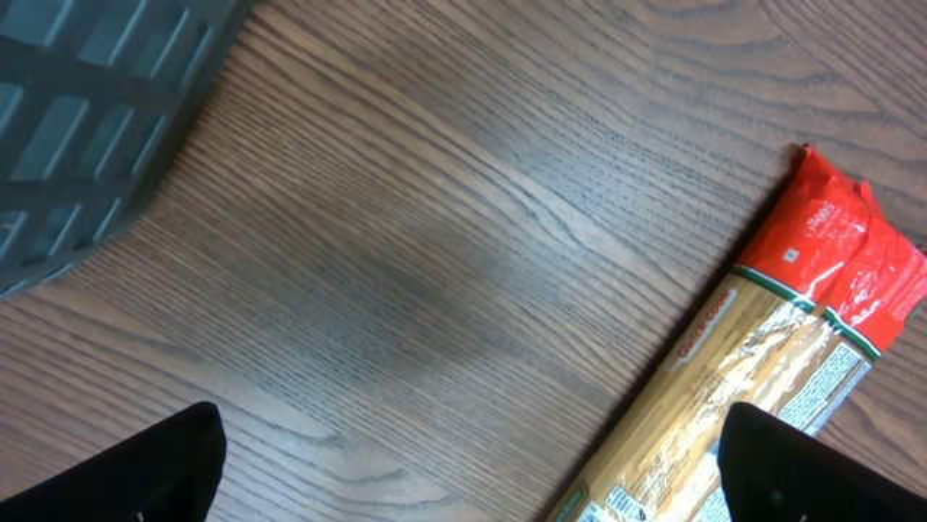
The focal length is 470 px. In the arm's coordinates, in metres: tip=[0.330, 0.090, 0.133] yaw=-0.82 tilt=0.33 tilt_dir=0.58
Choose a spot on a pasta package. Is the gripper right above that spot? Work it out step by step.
Pasta package: pixel (816, 297)
Spot straight below the gripper: (448, 291)
Gap right in the image ~ 0.171 m
Gap up in the image ~ 0.002 m
Image right, in the arm's axes = (cos(yaw), sin(yaw)) = (cos(-0.82), sin(-0.82)) = (0.682, -0.731)
Image up, in the arm's axes = (-sin(yaw), cos(yaw)) = (0.731, 0.682)
Move = gap right * image right + gap up * image up = 0.171 * (0.682, -0.731) + 0.002 * (0.731, 0.682) = (0.118, -0.124) m
Target = tip + move = (0.330, 0.090) + (0.118, -0.124) = (0.448, -0.034) m
Distance to move = sqrt(0.118**2 + (-0.124)**2) = 0.171 m
Lined up (within 0.02 m)? 0.171 >= 0.02, so no
